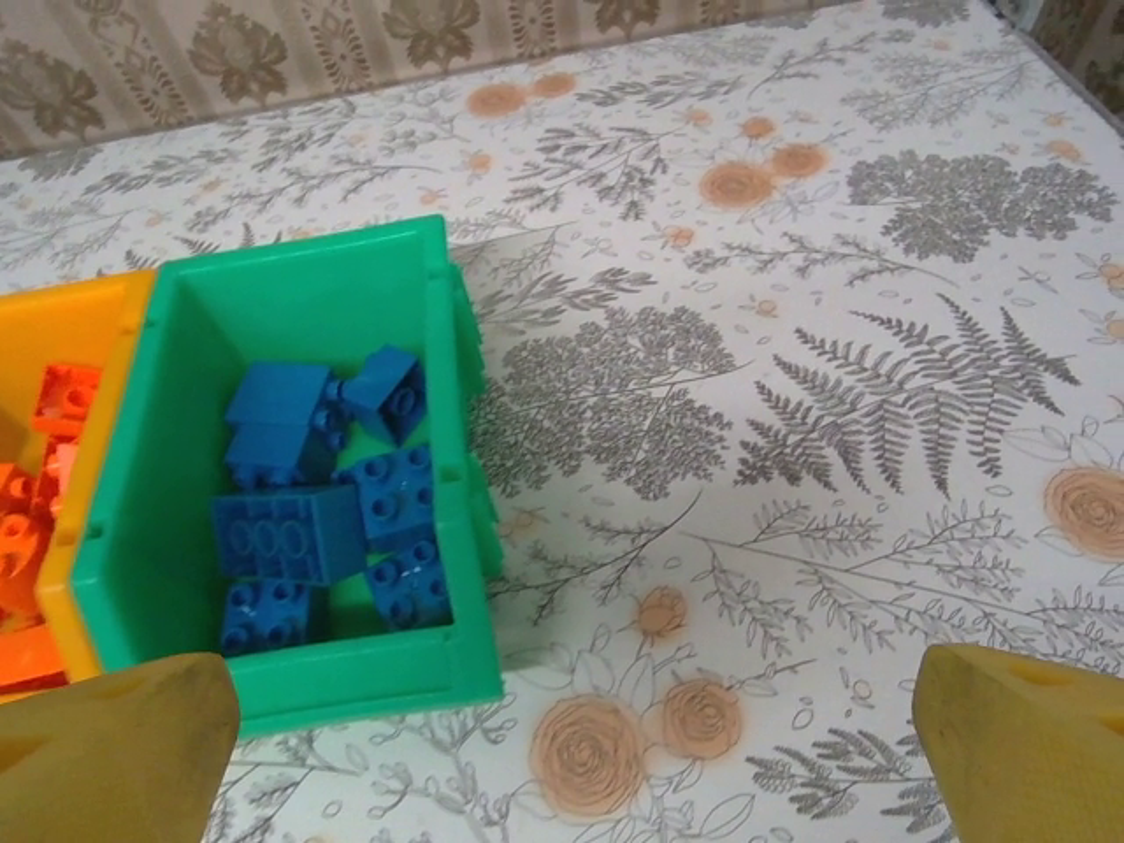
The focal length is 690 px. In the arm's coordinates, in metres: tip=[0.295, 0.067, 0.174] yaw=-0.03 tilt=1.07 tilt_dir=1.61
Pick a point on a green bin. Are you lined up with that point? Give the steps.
Green bin: at (297, 689)
Where the gripper would land, going straight down: (634, 813)
Gap right in the picture ~ -0.102 m
Gap up in the picture ~ 0.033 m
Picture right, in the arm's axes = (cos(yaw), sin(yaw)) = (cos(-0.03), sin(-0.03)) = (1.000, -0.030)
Picture up, in the arm's axes = (-sin(yaw), cos(yaw)) = (0.030, 1.000)
Move = gap right * picture right + gap up * picture up = -0.102 * (1.000, -0.030) + 0.033 * (0.030, 1.000) = (-0.101, 0.036) m
Goal = tip + move = (0.295, 0.067) + (-0.101, 0.036) = (0.194, 0.103) m
Length of the move = sqrt((-0.101)**2 + 0.036**2) = 0.107 m
Lined up (within 0.02 m)? 0.107 >= 0.02, so no
